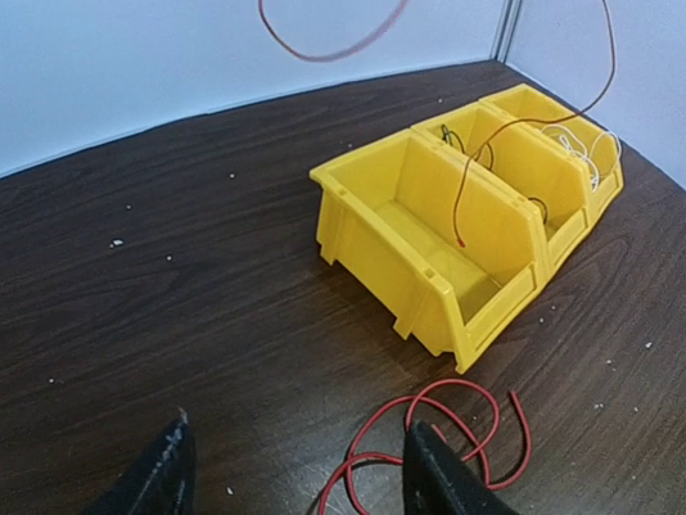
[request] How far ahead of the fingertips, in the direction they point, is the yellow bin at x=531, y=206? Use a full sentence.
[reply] The forward distance from the fingertips along the gripper's axis to the yellow bin at x=531, y=206 is 8.9 inches.
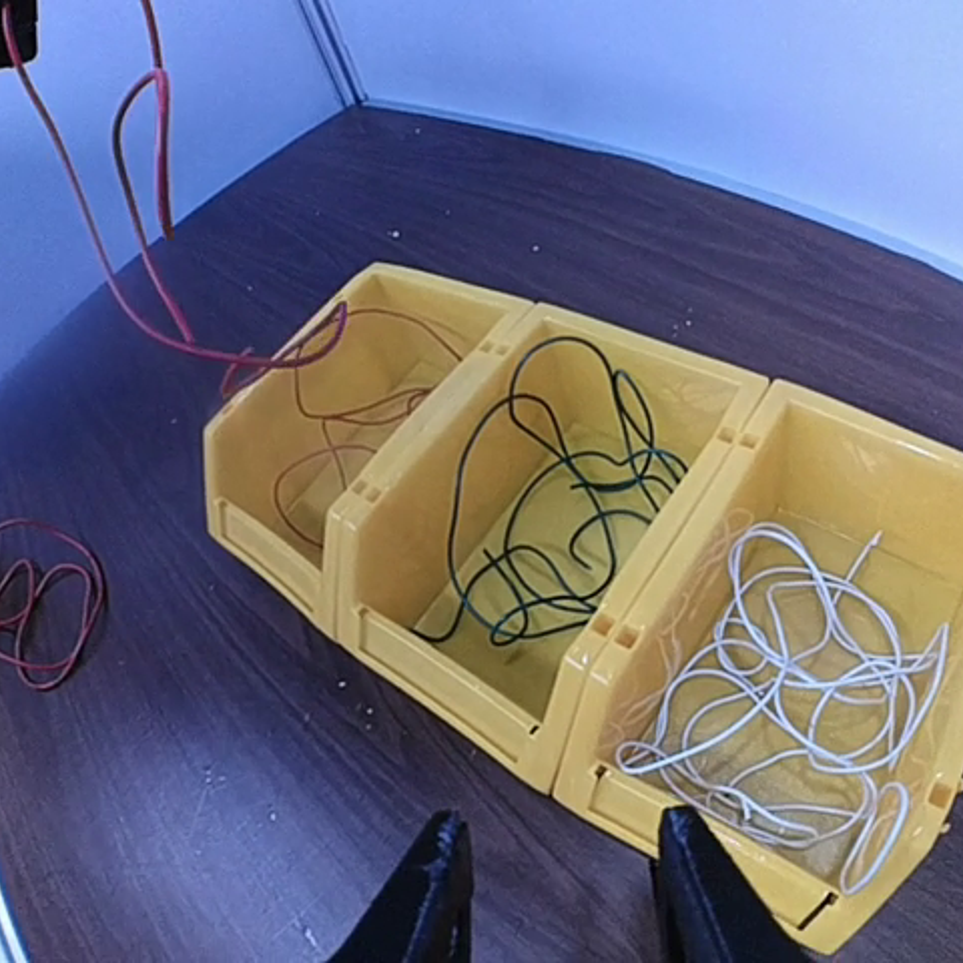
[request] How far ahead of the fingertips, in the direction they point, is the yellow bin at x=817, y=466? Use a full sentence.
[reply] The forward distance from the fingertips along the gripper's axis to the yellow bin at x=817, y=466 is 7.4 inches.
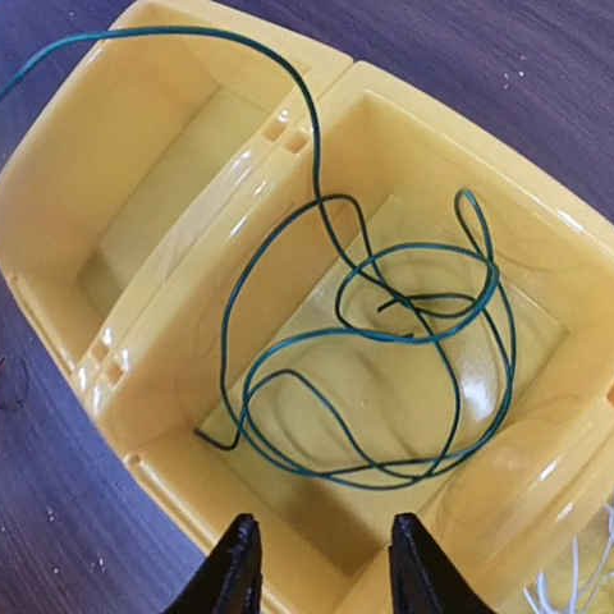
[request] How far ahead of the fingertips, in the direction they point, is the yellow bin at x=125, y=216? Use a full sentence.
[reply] The forward distance from the fingertips along the gripper's axis to the yellow bin at x=125, y=216 is 6.5 inches.
